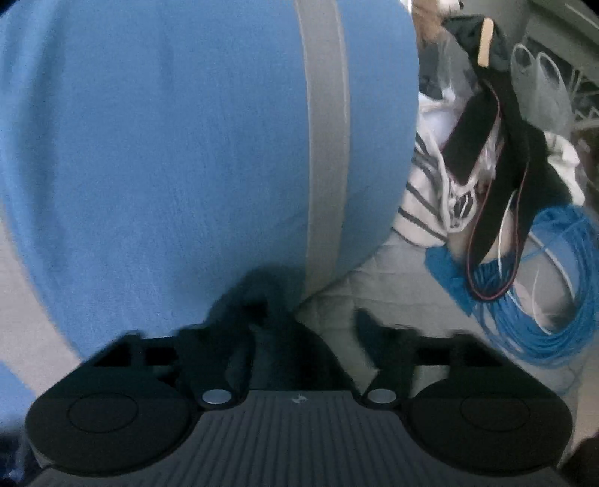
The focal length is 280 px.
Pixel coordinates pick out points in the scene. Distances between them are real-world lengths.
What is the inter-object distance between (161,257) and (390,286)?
238 millimetres

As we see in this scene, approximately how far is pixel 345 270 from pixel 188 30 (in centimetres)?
25.9

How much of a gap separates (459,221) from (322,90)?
27.4 cm

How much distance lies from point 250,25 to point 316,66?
0.056 metres

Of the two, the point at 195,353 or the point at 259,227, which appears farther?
the point at 259,227

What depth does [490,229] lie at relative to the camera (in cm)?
30.6

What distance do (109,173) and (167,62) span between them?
5.6cm

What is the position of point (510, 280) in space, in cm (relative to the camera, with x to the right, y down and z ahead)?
(27.6, 3.3, 28.4)

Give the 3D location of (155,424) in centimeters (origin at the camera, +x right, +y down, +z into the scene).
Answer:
(-3.1, 3.7, 4.7)

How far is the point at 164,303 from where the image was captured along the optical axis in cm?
14.5

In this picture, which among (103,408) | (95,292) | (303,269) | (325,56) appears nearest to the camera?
(103,408)

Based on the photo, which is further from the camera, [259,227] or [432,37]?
[432,37]

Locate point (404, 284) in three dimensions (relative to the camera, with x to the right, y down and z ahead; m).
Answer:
(0.122, 0.035, 0.302)

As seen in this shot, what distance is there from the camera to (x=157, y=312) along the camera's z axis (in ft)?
0.470

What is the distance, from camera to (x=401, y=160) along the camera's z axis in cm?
28.9

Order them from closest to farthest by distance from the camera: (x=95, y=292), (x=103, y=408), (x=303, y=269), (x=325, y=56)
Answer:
(x=103, y=408), (x=95, y=292), (x=325, y=56), (x=303, y=269)

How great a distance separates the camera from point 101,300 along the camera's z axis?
11.4 cm

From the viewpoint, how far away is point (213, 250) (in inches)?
6.22

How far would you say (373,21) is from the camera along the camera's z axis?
0.170 m

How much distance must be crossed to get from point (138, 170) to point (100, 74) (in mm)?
49

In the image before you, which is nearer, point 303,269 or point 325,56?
point 325,56

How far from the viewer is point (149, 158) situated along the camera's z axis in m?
0.108

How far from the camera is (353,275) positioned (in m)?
0.294
